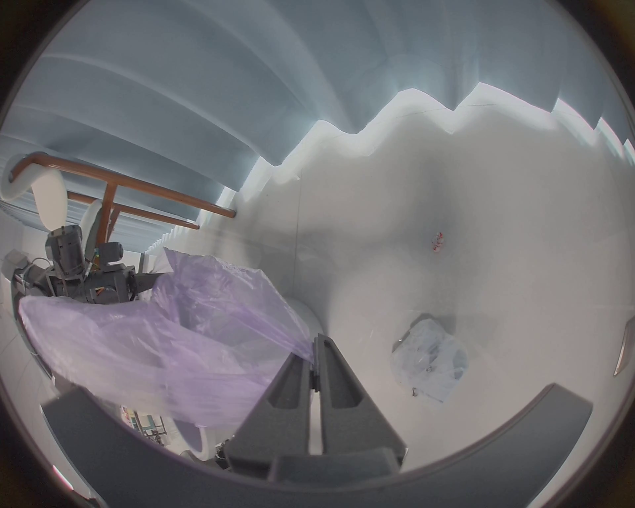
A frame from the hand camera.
> From pixel (186, 190), how far is pixel (307, 155) in centimetres? Answer in a sentence.
The actual distance between pixel (186, 190) and pixel (307, 155) is close to 45.7 centimeters.
> What's the depth to pixel (328, 278) in centimetres? Answer in a sentence.
Pixel (328, 278) lies at roughly 31.9 centimeters from the camera.
> What distance is pixel (419, 144) from the camera at in centimetres? Answer in a sentence.
The scene depth at pixel (419, 144) is 24.7 centimeters.
> Say the depth of pixel (385, 156). [centimetres] Answer in a sentence.
The camera sees pixel (385, 156) at a depth of 27.9 centimeters.
